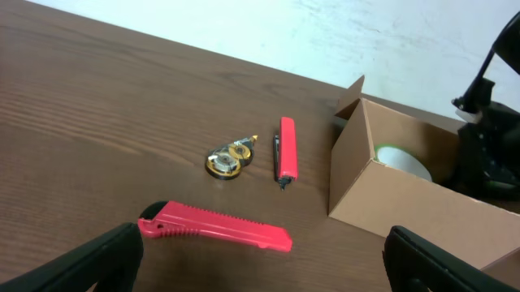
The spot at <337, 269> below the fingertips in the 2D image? Yes.
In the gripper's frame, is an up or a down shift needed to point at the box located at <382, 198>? Move down.
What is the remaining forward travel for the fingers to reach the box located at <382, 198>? Close to 15cm.
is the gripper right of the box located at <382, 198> no
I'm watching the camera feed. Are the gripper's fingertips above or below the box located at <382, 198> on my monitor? The gripper's fingertips appear below the box located at <382, 198> in the photo.
